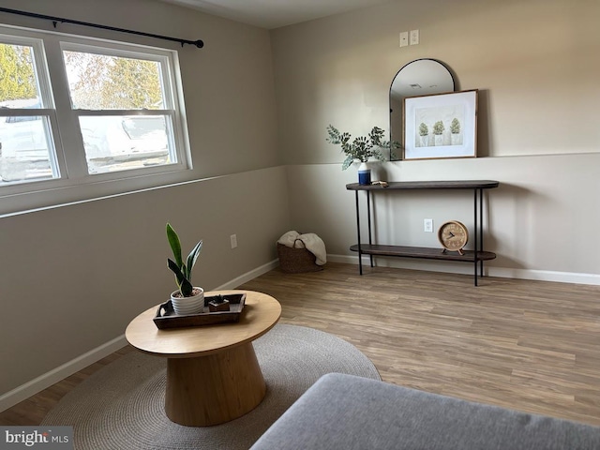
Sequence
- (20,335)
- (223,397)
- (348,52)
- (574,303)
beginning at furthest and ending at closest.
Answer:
(348,52), (574,303), (20,335), (223,397)

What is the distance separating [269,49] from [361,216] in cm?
190

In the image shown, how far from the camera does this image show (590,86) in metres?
3.15

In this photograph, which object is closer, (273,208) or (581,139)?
(581,139)

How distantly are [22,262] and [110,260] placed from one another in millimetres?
528

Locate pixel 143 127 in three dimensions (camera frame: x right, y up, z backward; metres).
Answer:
(-1.16, 0.72, -3.26)

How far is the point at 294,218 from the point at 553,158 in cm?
241

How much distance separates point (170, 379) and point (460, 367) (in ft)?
4.91

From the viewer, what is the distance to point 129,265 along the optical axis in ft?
9.62

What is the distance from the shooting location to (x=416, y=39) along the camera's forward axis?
3658 millimetres

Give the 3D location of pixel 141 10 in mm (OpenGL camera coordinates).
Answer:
(-1122, 1513, -3096)

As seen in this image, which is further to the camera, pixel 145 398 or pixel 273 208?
pixel 273 208

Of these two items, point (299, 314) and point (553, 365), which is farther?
point (299, 314)

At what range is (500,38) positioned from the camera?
336 cm

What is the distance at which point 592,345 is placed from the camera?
246cm

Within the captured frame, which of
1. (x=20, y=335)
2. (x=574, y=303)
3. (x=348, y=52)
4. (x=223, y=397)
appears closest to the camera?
(x=223, y=397)

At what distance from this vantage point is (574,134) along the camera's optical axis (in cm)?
325

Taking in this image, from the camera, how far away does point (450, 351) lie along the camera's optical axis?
99.6 inches

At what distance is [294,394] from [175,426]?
0.58 meters

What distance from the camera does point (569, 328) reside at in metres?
2.67

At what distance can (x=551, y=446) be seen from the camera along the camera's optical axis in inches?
40.4

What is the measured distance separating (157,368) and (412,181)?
2541 mm

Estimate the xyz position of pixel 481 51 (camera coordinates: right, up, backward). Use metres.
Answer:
(1.42, 1.37, -3.44)
